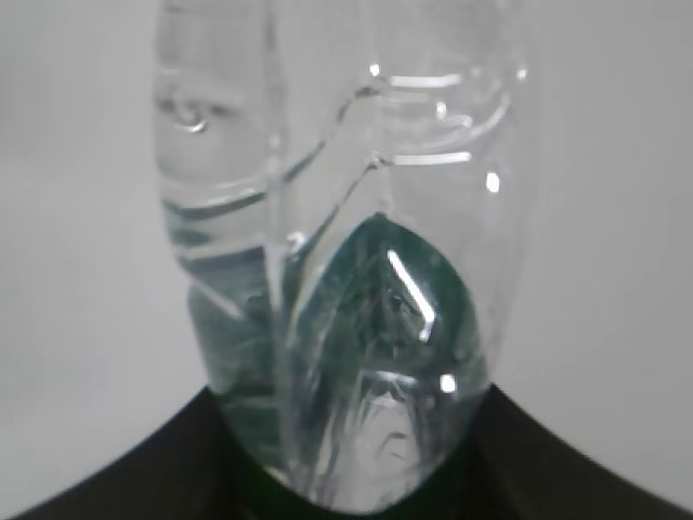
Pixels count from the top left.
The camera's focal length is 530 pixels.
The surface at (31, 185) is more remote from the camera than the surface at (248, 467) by 0.173 m.
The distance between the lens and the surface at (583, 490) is 0.063 m.
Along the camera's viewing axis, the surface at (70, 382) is 0.290 m out.
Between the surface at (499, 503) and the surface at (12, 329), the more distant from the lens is the surface at (12, 329).
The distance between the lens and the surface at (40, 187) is 0.267 m.
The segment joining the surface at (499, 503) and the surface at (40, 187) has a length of 0.273 m.
